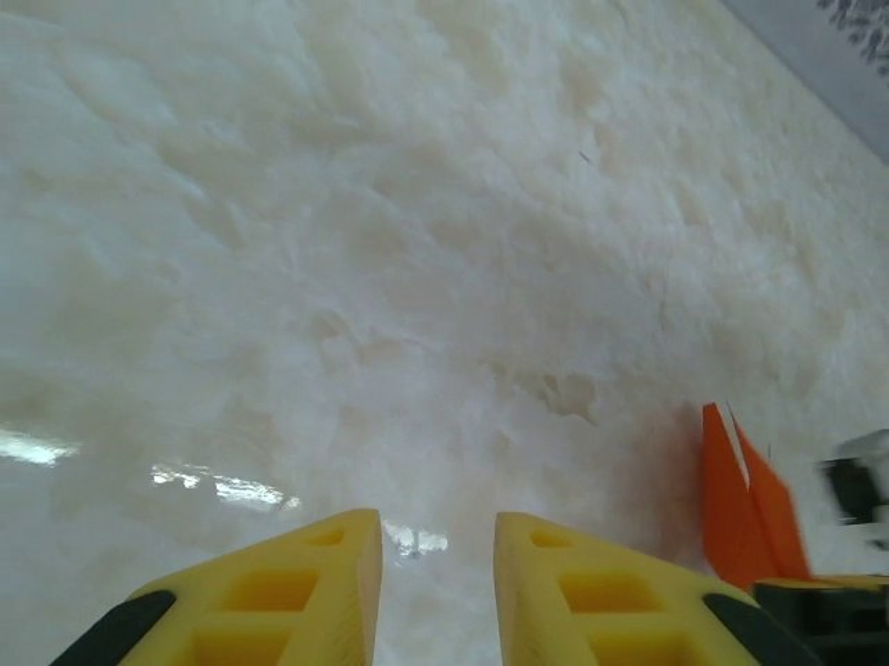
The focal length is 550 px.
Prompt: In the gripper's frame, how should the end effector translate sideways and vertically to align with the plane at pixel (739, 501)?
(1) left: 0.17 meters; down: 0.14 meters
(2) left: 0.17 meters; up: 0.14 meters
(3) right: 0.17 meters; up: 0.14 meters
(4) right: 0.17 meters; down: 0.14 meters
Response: 4

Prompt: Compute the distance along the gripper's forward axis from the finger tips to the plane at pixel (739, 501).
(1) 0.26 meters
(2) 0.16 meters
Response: 2

